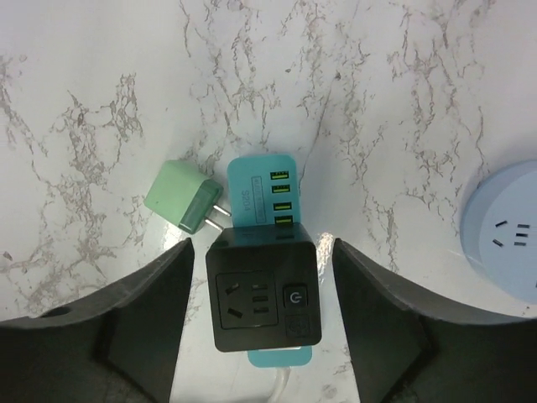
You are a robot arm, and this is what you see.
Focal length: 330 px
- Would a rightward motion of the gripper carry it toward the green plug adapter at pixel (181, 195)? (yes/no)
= no
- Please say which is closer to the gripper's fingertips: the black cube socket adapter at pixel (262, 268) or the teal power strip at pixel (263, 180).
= black cube socket adapter
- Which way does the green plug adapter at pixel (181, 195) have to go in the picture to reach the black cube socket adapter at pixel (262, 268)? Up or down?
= down
